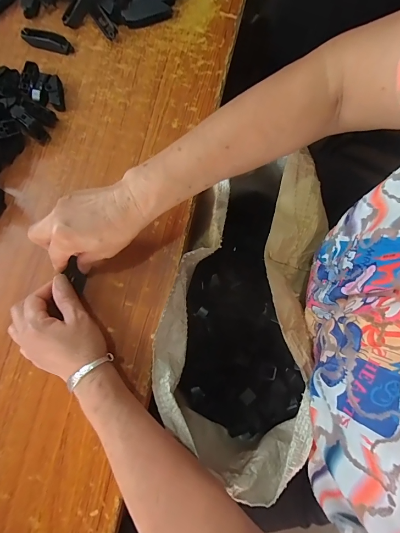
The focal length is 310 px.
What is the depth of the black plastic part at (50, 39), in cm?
45.7
